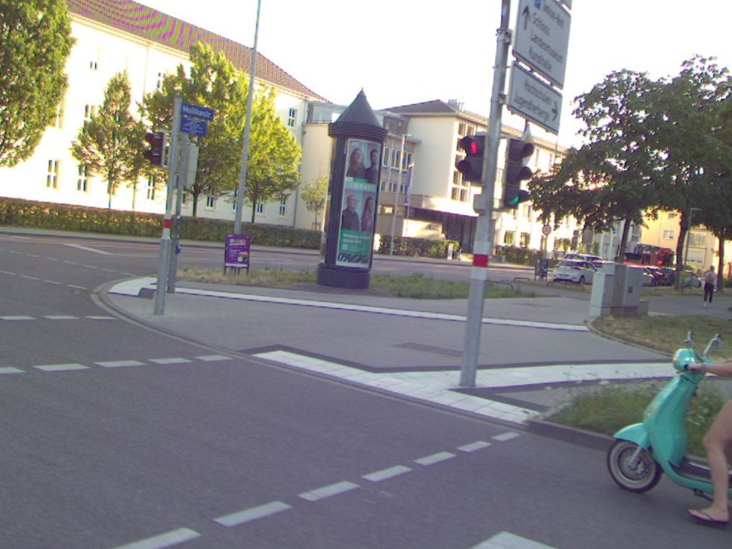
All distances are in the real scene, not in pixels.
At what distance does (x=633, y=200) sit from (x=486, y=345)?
71.7 feet

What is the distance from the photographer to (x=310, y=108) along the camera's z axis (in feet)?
241

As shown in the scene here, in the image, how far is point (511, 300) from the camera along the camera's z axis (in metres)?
23.2

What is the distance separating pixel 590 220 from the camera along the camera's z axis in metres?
33.7

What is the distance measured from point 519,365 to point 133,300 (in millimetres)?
7606

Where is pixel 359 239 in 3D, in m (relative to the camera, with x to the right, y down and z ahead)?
(-0.15, -0.93, 20.64)

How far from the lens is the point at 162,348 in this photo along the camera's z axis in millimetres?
9578

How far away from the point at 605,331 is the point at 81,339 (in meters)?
10.1

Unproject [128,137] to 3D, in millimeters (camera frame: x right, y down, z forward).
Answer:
(-13302, -7438, 42372)

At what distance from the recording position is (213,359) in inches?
366

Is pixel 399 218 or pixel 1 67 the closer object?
pixel 1 67

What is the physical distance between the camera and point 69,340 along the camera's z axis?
9.39m

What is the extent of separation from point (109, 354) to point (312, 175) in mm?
64441

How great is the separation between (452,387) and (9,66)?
31.9 metres

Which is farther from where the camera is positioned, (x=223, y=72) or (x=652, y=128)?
(x=223, y=72)

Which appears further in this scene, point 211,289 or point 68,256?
point 68,256

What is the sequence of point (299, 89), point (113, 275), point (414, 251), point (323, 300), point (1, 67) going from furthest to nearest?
1. point (299, 89)
2. point (414, 251)
3. point (1, 67)
4. point (113, 275)
5. point (323, 300)

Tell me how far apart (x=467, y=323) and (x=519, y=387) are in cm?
612

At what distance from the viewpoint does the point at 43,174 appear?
50.6 m

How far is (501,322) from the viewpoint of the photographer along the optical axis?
1610 cm

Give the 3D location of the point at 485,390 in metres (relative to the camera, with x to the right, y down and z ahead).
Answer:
(1.44, 1.33, 8.95)

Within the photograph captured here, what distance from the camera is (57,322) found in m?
10.7

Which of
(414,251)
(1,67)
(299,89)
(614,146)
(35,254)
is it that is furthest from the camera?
(299,89)
